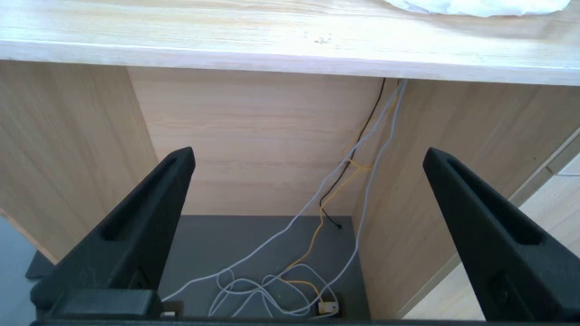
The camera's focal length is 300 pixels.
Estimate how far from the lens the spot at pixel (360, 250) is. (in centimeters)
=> 112.4 centimeters.
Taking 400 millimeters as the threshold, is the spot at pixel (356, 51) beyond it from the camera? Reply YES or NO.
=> NO.
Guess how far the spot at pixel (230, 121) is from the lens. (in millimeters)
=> 880 millimeters.
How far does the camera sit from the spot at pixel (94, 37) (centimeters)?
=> 27.5 centimeters.
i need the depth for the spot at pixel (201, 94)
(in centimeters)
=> 81.0 centimeters.
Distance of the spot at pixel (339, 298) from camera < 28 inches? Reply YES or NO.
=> NO.
